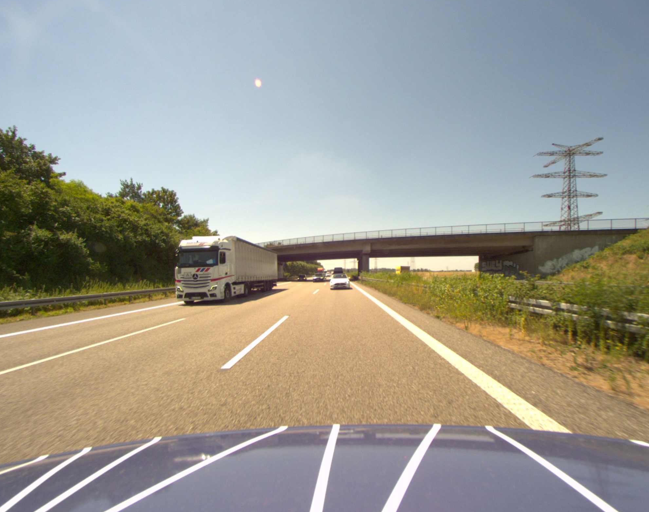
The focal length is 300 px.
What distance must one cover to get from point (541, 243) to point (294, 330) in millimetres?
41445

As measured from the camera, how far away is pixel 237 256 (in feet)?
64.1

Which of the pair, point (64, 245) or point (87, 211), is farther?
point (87, 211)

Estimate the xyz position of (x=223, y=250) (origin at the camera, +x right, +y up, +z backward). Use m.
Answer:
(-5.71, 0.23, -17.23)

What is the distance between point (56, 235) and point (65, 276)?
9.54ft

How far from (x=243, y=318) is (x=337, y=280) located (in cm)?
1649

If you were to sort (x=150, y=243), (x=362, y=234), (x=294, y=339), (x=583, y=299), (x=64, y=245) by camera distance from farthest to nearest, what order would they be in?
(x=362, y=234)
(x=150, y=243)
(x=64, y=245)
(x=294, y=339)
(x=583, y=299)

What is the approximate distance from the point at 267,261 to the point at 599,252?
3780 cm

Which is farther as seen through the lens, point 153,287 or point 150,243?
point 150,243

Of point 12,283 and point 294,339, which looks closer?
point 294,339

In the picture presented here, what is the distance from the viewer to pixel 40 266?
18322 millimetres

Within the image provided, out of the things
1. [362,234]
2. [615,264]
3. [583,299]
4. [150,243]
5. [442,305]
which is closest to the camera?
[583,299]

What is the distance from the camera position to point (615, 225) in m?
34.8

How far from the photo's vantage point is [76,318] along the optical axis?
13113 millimetres

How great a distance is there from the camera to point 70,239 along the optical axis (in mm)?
19837

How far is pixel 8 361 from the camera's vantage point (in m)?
6.45

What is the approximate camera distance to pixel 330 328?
877 cm

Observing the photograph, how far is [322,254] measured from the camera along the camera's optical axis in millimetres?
64409

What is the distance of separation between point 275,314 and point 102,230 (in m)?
19.0

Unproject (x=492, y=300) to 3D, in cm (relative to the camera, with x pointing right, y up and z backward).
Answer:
(468, -126, -802)

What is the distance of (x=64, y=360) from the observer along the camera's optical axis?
20.5 feet

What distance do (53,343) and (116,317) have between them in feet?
17.9

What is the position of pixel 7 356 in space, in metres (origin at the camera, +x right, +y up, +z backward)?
(-7.17, -2.29, -6.91)
